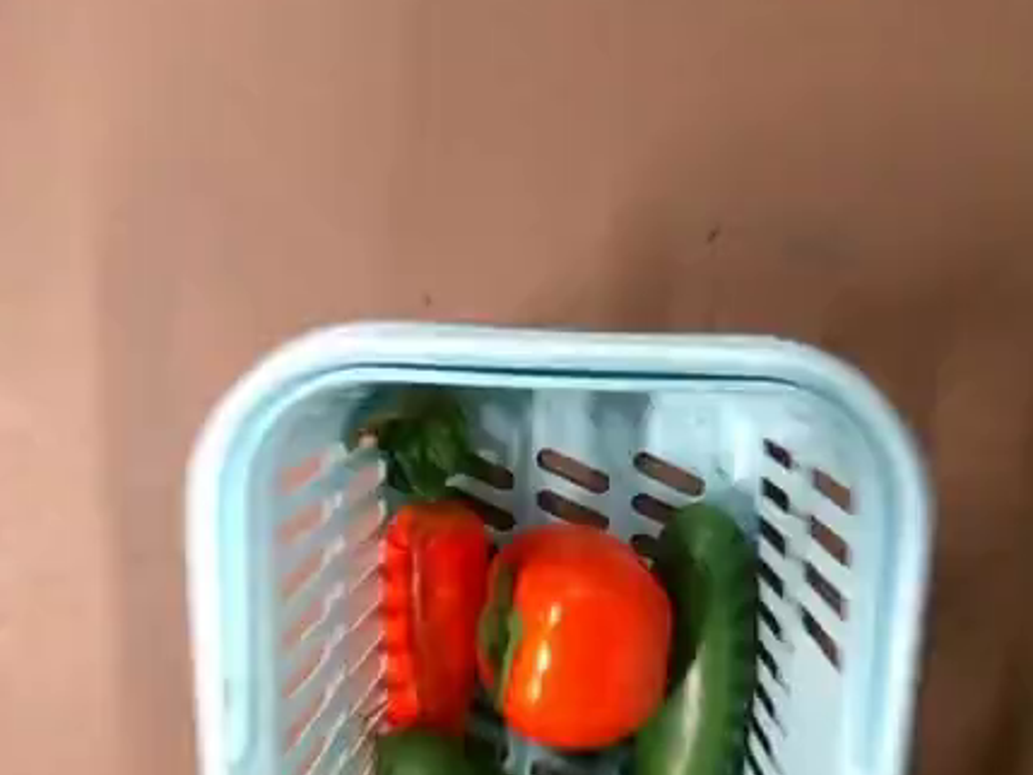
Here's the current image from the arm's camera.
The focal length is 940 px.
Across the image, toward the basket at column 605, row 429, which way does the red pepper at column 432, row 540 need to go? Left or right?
Right
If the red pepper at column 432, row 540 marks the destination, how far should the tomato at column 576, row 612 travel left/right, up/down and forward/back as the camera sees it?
58 millimeters left; 25 millimeters up; 25 millimeters forward
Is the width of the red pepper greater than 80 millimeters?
No
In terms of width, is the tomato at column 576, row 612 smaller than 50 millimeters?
No
